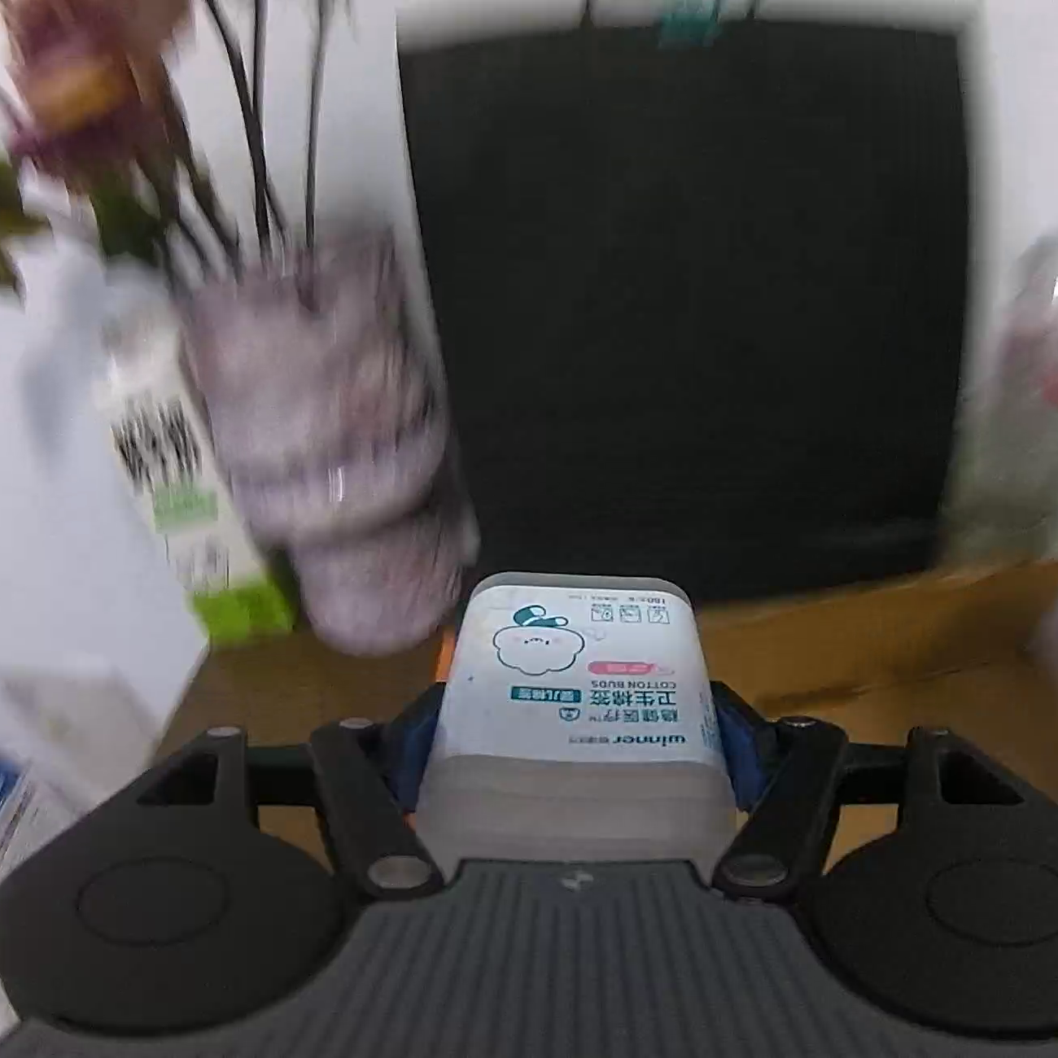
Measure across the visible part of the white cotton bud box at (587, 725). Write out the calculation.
True size ≈ 5.5 cm
Endpoints: (439, 723), (718, 728)
Size in the image = √((718 − 439)² + (728 − 723)²) = 279 px
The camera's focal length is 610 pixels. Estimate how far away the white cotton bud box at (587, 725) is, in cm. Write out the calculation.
Depth = focal length × true size / size in the image = 610 × 5.5 / 279 = 12.0 cm
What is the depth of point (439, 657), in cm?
33.6
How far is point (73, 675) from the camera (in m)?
0.59
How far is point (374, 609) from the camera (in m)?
0.34
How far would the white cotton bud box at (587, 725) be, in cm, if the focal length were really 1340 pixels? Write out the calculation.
Depth = focal length × true size / size in the image = 1340 × 5.5 / 279 = 26.4 cm
